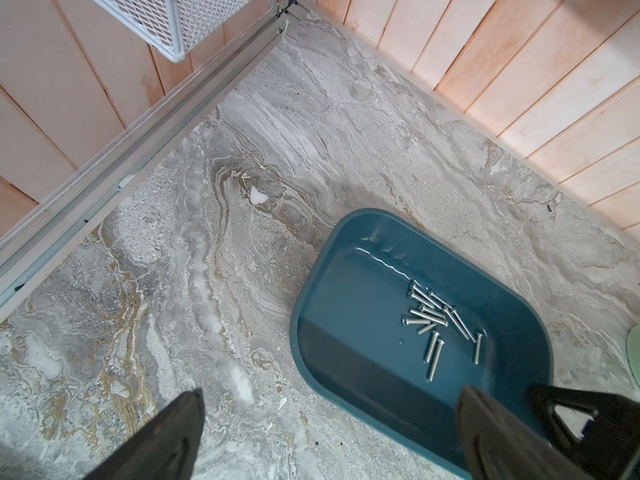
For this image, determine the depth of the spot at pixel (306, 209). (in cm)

The spot at pixel (306, 209) sits about 31.1cm away.

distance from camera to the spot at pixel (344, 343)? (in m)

The spot at pixel (344, 343) sits about 0.266m away.

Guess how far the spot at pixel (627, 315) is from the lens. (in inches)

Maybe 14.8in.

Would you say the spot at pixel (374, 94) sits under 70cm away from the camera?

yes

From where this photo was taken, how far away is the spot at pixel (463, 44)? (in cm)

I'd estimate 39.2cm.

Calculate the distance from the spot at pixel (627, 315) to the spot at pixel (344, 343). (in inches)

Straight line: 17.4in.

